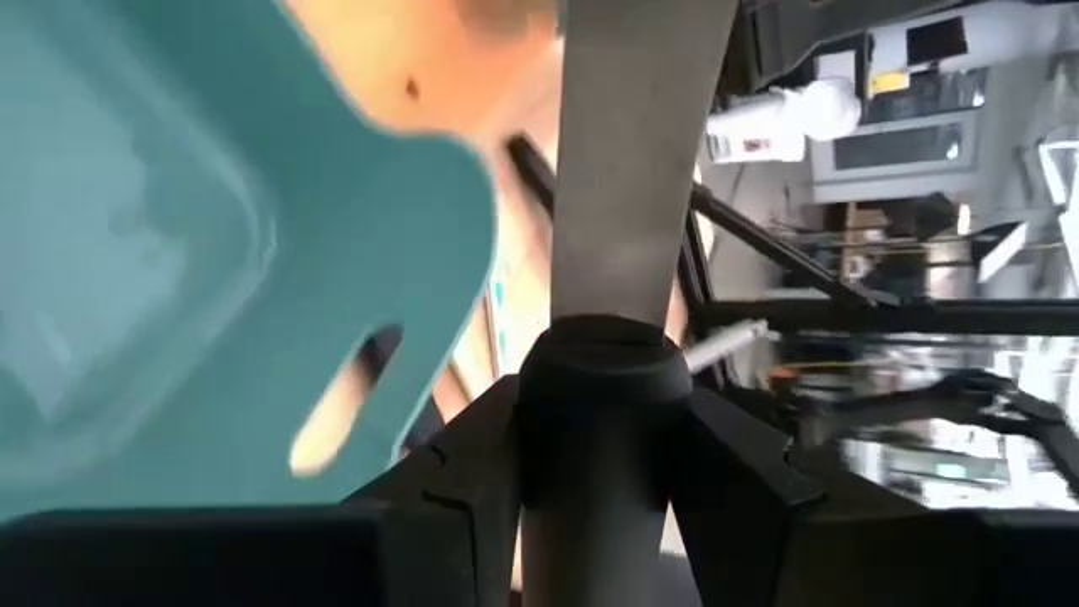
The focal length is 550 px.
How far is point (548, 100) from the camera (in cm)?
47.3
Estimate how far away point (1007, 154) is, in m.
4.376
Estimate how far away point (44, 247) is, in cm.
18.6
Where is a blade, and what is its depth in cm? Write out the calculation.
Pixel: (646, 44)
Endpoints: (558, 153), (694, 162)
Apparent size = √((694 − 558)² + (162 − 153)²) = 136 px
Actual size ≈ 1.9 cm
Depth = focal length × actual size / apparent size = 550 × 1.9 / 136 = 7.7 cm
